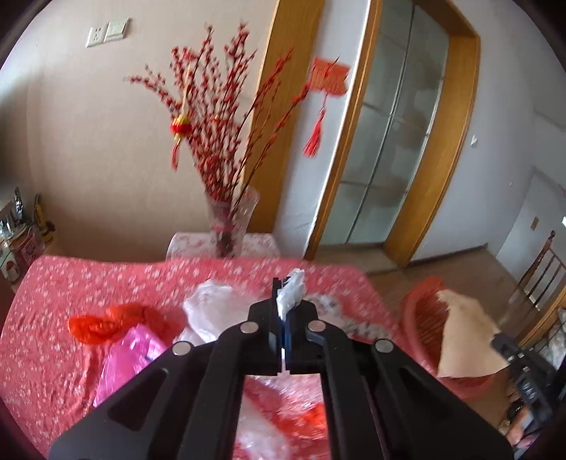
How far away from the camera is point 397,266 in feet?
5.371

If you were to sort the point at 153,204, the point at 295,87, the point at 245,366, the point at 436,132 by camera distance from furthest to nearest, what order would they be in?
1. the point at 436,132
2. the point at 153,204
3. the point at 295,87
4. the point at 245,366

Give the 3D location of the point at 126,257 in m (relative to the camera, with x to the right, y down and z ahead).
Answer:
(-0.729, 0.122, 0.830)

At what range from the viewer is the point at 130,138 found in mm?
577

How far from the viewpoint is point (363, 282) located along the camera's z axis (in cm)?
39.6

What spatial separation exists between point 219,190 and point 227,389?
47.5 cm

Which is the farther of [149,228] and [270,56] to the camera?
[149,228]

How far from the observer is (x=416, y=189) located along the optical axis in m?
1.432

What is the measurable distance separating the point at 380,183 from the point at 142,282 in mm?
1524

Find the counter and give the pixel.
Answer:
[53, 318]

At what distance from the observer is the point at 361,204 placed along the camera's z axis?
4.841 feet

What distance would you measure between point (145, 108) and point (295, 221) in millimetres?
789

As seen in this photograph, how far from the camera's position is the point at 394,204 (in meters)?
1.579

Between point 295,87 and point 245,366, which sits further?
point 295,87

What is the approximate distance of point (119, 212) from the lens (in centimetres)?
71.1

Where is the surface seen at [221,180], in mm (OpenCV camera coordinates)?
(-137, -116, 472)

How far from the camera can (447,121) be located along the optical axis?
1057mm

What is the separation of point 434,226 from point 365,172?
0.787 meters

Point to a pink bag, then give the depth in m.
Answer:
[127, 357], 0.156 m
